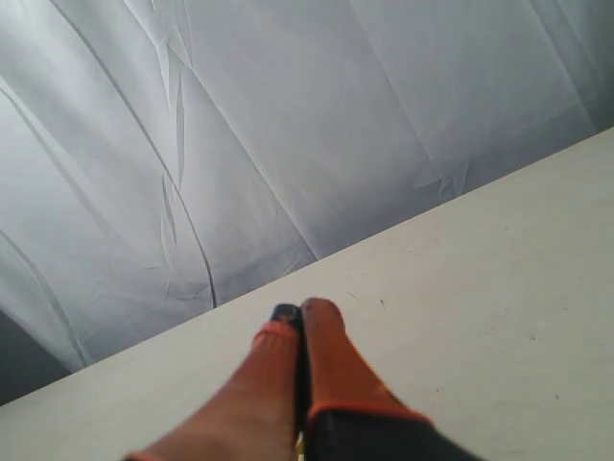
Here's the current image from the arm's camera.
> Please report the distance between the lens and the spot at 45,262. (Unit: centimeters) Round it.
88 cm
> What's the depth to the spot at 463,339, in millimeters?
430 mm
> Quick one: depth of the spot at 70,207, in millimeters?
822 mm
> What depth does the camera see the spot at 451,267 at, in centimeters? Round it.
54 cm
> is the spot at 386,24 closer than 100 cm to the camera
Yes
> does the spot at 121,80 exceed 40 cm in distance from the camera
Yes
